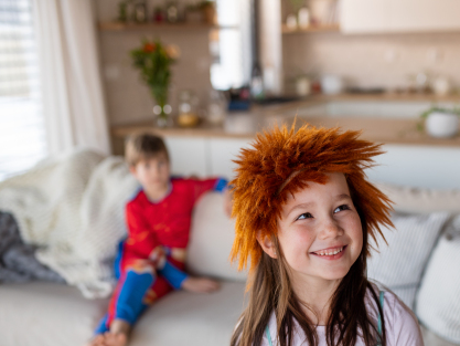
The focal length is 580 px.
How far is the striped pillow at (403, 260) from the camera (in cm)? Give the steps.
Endpoints: (445, 211), (408, 306)
Physical span: about 34.6 cm
Span in the image = sqrt((445 - 408)^2 + (306 - 211)^2) = 102 px
Depth = focal length * physical span / span in the image = 580 * 34.6 / 102 = 196.7 cm
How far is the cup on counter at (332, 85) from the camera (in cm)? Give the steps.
Endpoints: (320, 84), (344, 84)
Physical span: about 25.1 cm
Span in the image = 344 - 320 = 24 px
Depth = focal length * physical span / span in the image = 580 * 25.1 / 24 = 606.6 cm
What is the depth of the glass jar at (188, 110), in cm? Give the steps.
Endpoints: (188, 90), (188, 126)
Physical span: about 24.1 cm
Span in the image = 126 - 90 = 36 px
Depth = focal length * physical span / span in the image = 580 * 24.1 / 36 = 388.3 cm
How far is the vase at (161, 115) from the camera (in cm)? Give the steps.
Endpoints: (166, 104), (166, 127)
Physical span: about 15.5 cm
Span in the image = 127 - 104 = 23 px
Depth = focal length * physical span / span in the image = 580 * 15.5 / 23 = 390.9 cm
